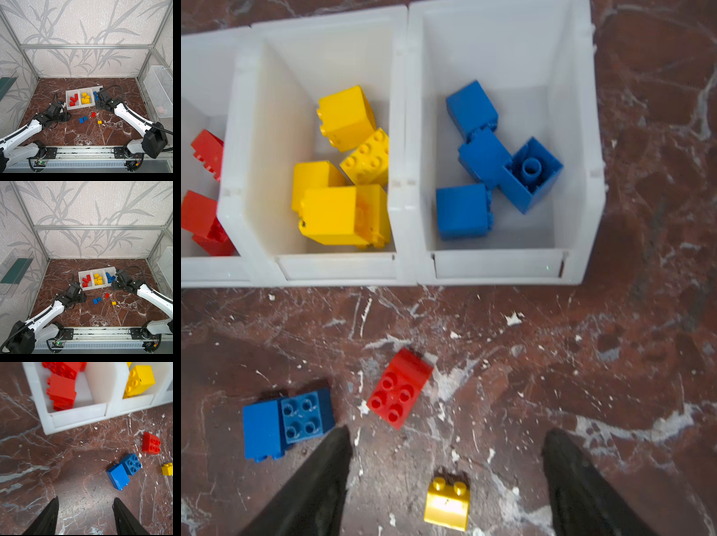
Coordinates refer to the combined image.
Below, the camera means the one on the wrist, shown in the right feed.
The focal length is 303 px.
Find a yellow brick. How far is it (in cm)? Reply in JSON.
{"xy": [448, 504], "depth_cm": 22.0}
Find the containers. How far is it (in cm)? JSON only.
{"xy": [339, 271], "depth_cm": 23.3}
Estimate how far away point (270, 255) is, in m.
0.230
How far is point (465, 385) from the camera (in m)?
0.246
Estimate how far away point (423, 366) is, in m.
0.244
